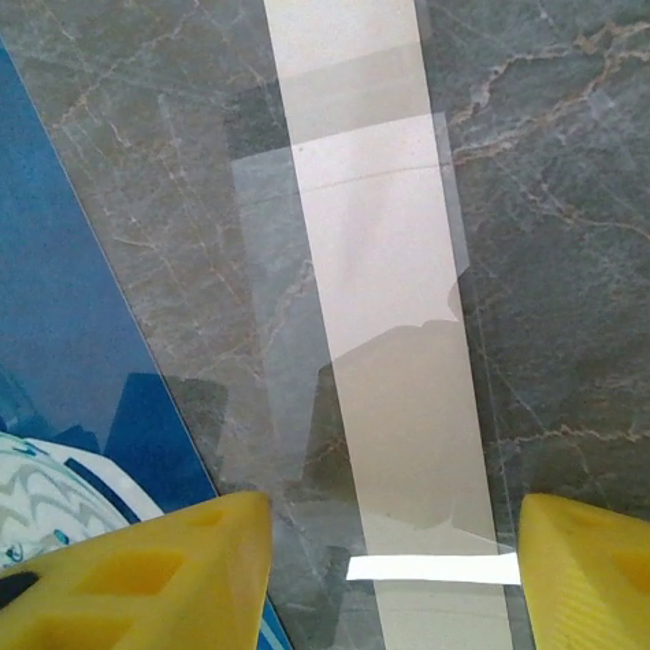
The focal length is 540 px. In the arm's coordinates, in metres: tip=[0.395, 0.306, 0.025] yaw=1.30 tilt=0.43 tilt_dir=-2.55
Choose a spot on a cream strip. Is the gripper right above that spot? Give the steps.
Cream strip: pixel (382, 308)
Going straight down, the gripper lands at: (405, 503)
Error right in the picture ≈ -0.004 m
Error up in the picture ≈ 0.036 m
Picture right, in the arm's axes = (cos(yaw), sin(yaw)) = (cos(1.30), sin(1.30)) = (0.267, 0.964)
Picture up, in the arm's axes = (-sin(yaw), cos(yaw)) = (-0.964, 0.267)
Move = error right · picture right + error up · picture up = -0.004 · (0.267, 0.964) + 0.036 · (-0.964, 0.267) = (-0.036, 0.006) m
Target = tip + move = (0.395, 0.306) + (-0.036, 0.006) = (0.359, 0.312) m
Length of the move = √((-0.036)² + 0.006²) = 0.036 m
Lined up (within 0.02 m)? 0.036 ≥ 0.02, so no
